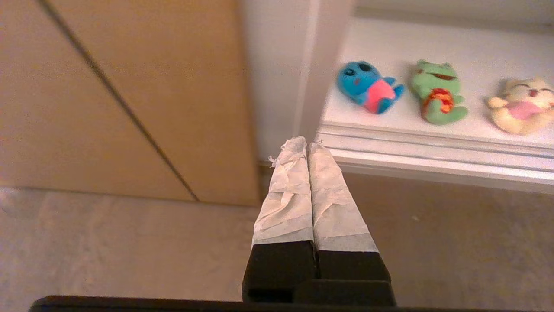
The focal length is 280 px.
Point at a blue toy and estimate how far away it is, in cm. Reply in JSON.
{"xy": [364, 86], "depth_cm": 74.6}
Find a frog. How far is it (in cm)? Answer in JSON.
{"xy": [435, 81], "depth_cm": 75.5}
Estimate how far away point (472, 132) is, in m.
0.78
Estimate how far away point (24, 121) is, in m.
0.41
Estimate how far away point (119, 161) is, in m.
0.51
